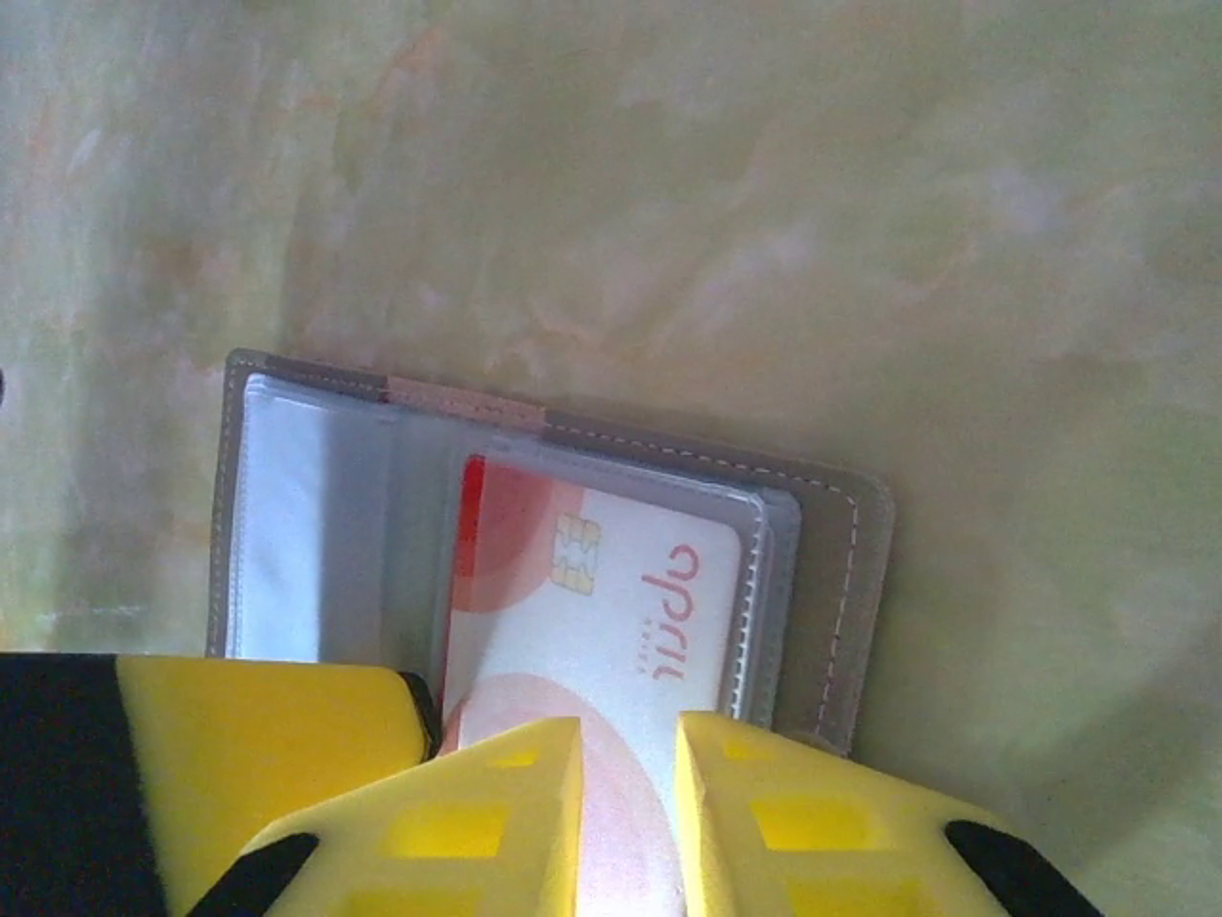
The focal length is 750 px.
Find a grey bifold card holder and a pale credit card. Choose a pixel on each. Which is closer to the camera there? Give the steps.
Grey bifold card holder: at (392, 507), depth ≈ 14.0 cm
Pale credit card: at (592, 612), depth ≈ 11.1 cm
Comparison: 11.1 < 14.0
Closer: pale credit card
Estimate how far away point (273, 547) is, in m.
0.17
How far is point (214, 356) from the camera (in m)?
0.20
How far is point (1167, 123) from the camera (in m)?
0.08
